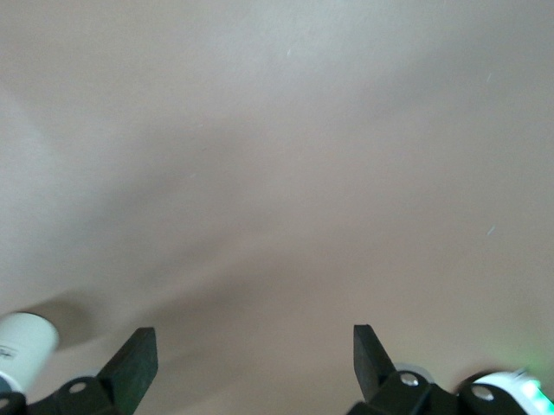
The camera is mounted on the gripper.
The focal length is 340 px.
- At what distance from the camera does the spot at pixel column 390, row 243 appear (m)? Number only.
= 0.495
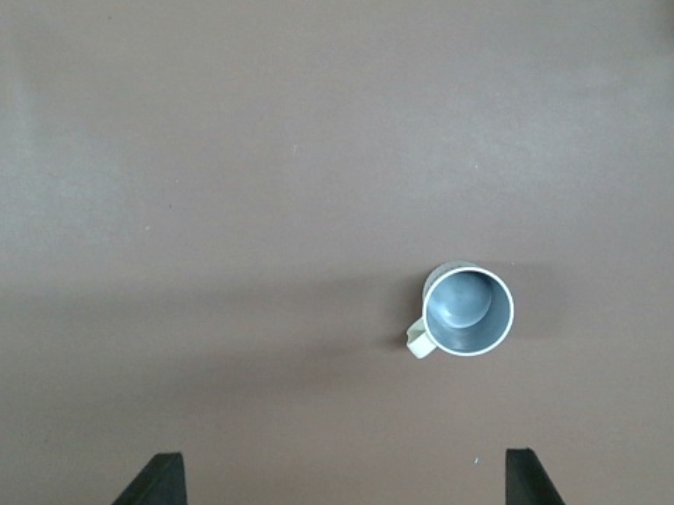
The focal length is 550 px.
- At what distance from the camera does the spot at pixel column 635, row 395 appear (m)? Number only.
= 0.573
